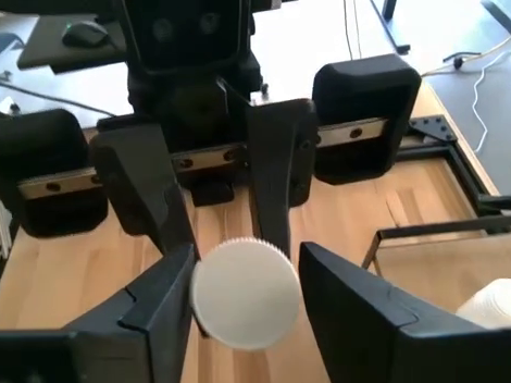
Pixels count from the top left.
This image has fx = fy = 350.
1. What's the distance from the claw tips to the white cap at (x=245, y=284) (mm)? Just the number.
22
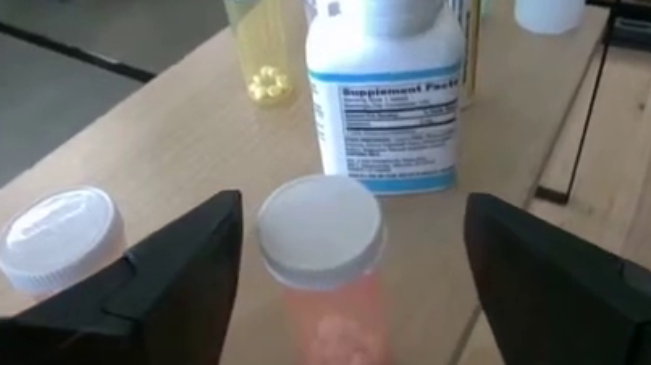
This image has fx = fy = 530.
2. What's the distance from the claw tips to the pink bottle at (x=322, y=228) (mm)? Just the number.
10
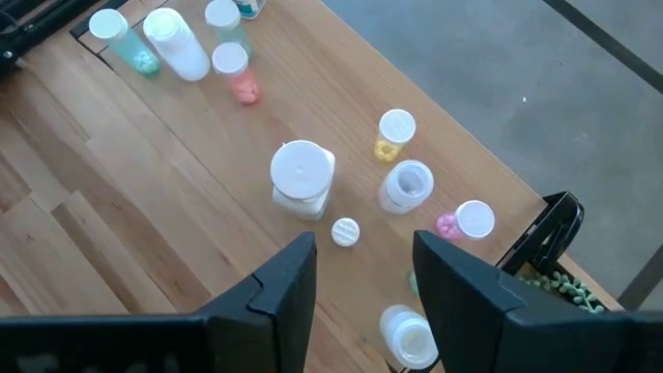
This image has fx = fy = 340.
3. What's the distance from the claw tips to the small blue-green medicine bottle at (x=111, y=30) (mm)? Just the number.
284
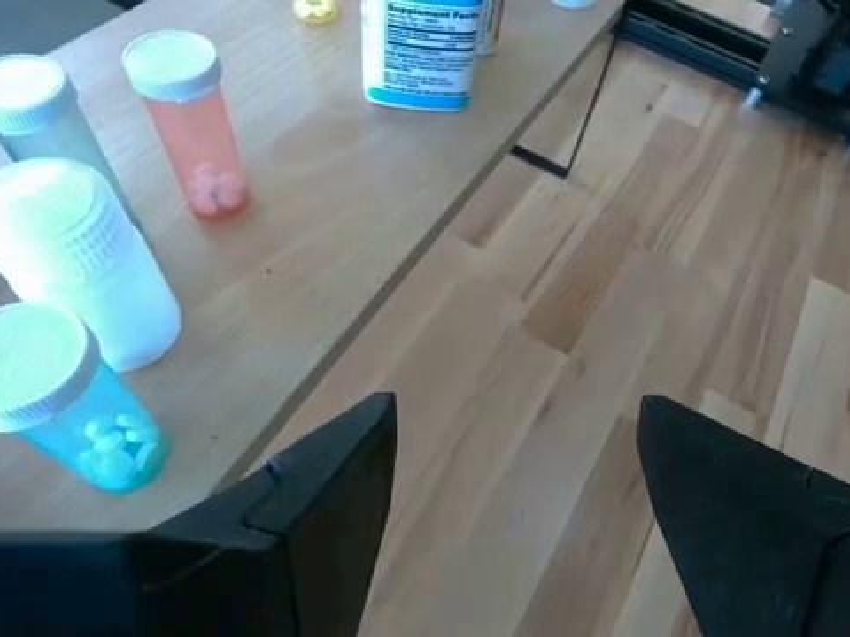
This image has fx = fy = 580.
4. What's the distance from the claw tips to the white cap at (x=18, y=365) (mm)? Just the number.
102
